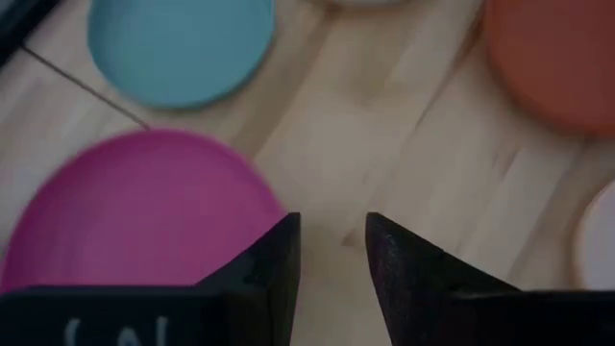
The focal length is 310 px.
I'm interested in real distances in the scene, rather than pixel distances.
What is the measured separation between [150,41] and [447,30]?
30.2cm

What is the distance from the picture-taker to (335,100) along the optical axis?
0.986 ft

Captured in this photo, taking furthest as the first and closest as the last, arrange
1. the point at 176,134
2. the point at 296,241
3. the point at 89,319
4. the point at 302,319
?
the point at 302,319 → the point at 176,134 → the point at 296,241 → the point at 89,319

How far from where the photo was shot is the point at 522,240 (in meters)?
0.270

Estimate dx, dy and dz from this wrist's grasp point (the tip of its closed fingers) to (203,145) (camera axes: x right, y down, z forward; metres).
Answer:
(-0.084, -0.040, 0.106)

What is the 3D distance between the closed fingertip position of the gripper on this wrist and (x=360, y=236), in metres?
0.174

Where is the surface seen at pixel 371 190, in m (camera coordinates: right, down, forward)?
(0.056, 0.013, 0.283)

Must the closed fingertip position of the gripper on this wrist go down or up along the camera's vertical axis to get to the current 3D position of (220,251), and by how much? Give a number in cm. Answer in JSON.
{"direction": "down", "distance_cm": 3.2}

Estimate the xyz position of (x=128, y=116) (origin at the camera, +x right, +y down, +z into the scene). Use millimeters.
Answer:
(-178, -58, 304)

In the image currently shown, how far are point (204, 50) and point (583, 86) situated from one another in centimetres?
35.6

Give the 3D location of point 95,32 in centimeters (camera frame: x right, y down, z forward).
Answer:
(-21.3, -14.3, 30.7)

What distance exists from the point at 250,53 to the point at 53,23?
217mm

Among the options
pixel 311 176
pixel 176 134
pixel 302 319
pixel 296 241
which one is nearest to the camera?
pixel 296 241

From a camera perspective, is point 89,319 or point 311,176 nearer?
point 89,319

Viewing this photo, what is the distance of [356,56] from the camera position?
0.309 metres

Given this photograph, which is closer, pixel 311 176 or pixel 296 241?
pixel 296 241

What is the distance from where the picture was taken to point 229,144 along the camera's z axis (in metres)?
0.295

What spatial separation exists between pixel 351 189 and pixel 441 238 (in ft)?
0.295

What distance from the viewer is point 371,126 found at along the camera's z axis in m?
0.294

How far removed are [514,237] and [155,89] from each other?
360mm

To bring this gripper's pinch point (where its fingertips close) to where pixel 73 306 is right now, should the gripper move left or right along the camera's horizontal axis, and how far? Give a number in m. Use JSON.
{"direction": "left", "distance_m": 0.037}

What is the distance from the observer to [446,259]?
70mm

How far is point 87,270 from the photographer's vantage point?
211mm

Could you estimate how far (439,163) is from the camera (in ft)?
0.937

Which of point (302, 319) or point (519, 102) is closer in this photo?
point (302, 319)

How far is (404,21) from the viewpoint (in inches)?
12.40

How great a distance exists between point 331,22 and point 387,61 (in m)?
0.071
